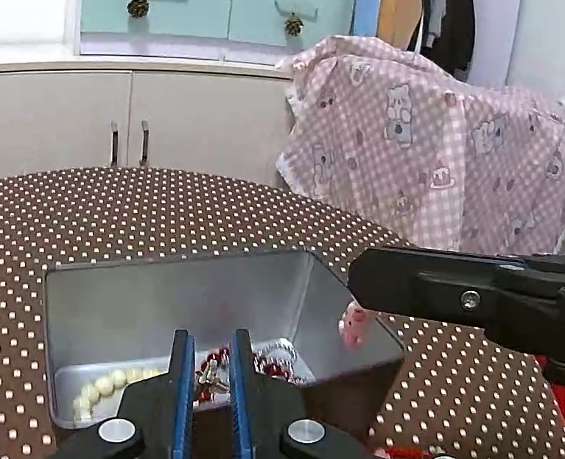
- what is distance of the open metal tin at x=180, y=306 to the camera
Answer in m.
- Approximately 0.227 m.
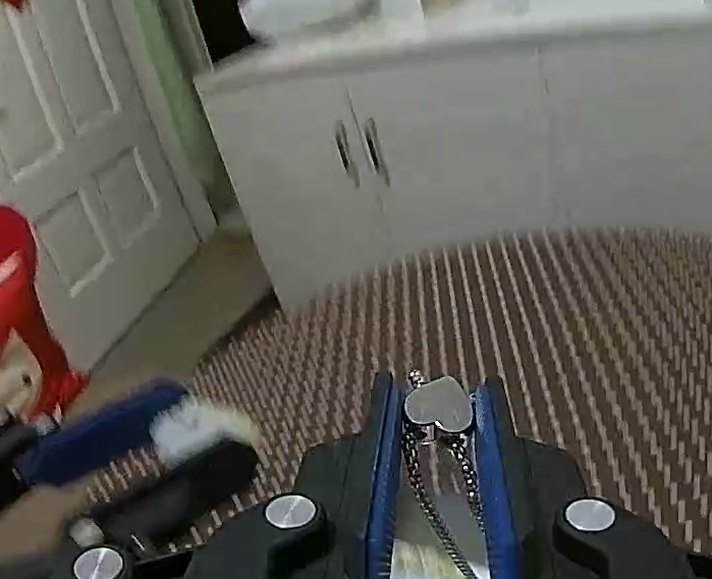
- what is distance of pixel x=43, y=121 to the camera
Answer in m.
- Approximately 1.769 m.
